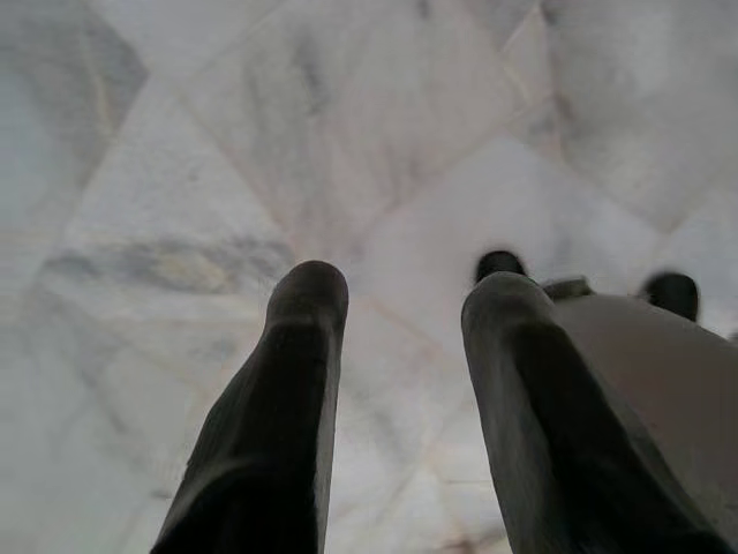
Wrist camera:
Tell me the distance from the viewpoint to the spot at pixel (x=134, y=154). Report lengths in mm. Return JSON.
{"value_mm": 663}
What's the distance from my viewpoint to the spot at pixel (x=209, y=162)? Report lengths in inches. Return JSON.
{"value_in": 25.6}
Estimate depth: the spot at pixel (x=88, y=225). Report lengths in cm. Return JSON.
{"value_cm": 68.3}
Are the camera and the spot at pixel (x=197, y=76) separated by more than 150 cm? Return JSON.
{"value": false}
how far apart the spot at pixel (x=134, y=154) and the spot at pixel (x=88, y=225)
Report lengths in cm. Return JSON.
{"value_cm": 12.7}
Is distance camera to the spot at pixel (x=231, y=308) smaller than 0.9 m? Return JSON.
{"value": true}
